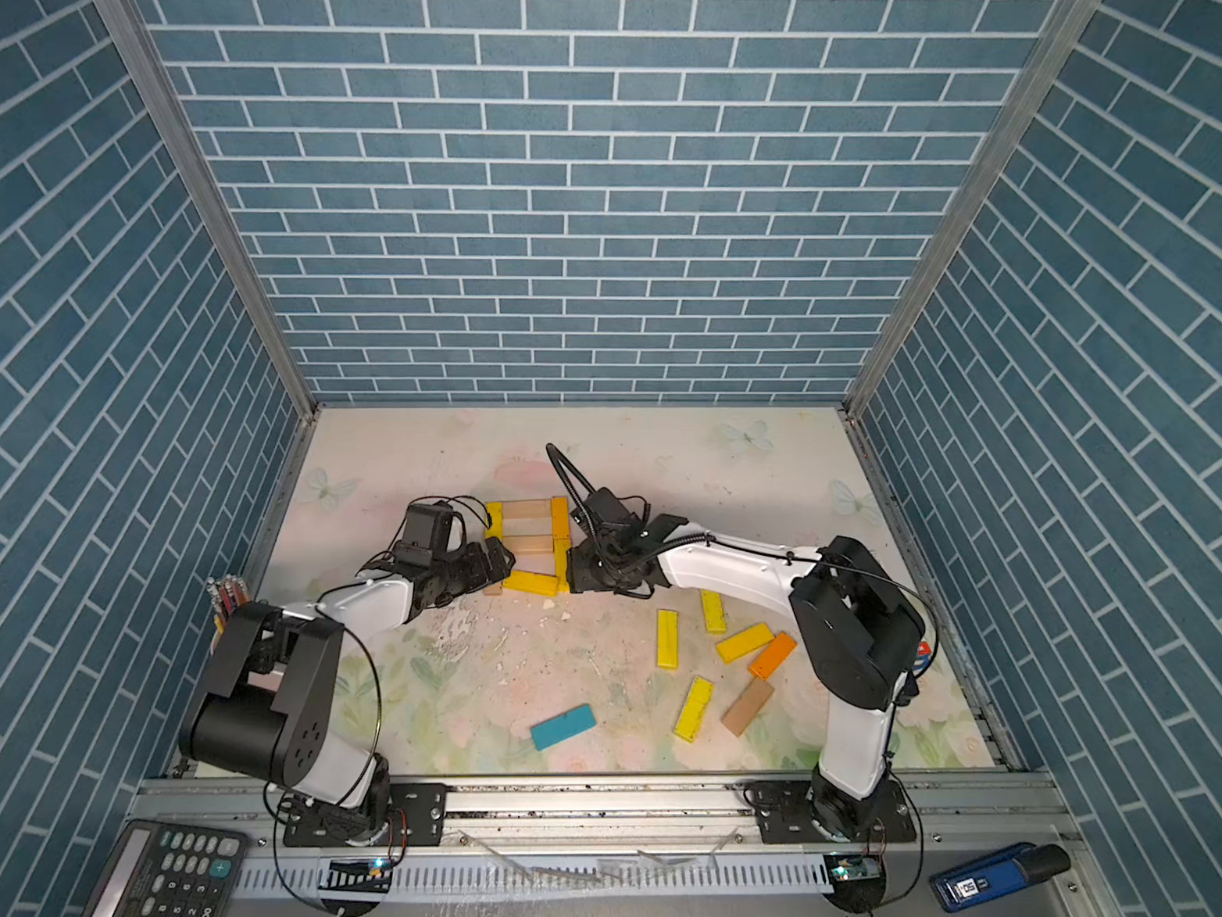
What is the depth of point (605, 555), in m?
0.790
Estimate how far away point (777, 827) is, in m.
0.743
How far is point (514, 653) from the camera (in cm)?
90.0
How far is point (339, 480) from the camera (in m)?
1.109
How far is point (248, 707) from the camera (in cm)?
45.4
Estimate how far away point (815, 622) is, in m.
0.492
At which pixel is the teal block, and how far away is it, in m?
(555, 729), 0.819 m
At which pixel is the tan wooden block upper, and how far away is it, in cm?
(516, 515), 106.0 cm
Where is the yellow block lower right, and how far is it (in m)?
(689, 719), 0.827 m
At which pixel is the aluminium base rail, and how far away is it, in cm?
(481, 819), 76.0 cm
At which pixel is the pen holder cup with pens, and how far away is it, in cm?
(228, 592), 77.4 cm
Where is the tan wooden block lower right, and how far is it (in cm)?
(748, 706), 84.3 cm
